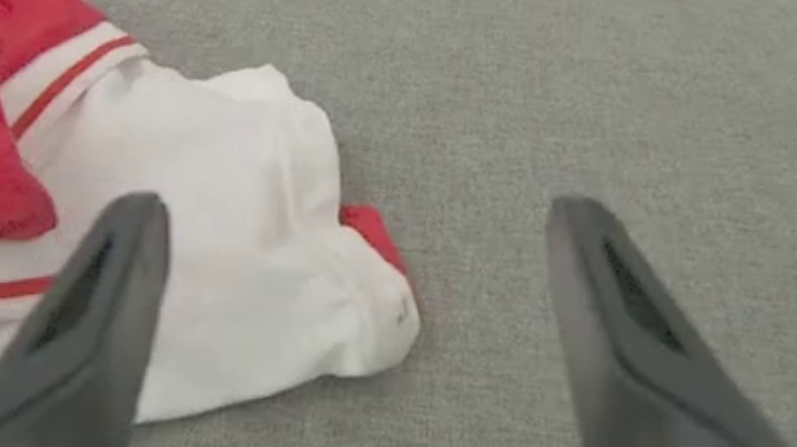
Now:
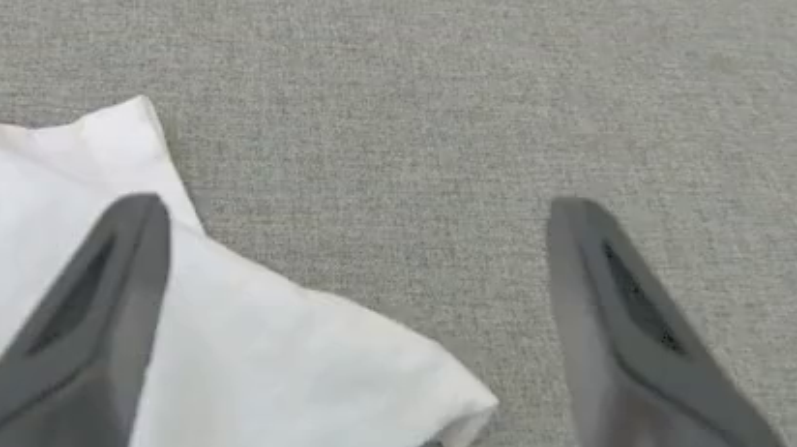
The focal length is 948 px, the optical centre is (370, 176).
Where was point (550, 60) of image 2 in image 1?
out of view
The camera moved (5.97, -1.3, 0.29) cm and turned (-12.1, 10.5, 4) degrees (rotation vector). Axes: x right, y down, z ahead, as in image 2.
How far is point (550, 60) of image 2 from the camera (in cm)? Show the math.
In image 1: out of view, so can't triangulate
Estimated depth ≈ 28.9 cm
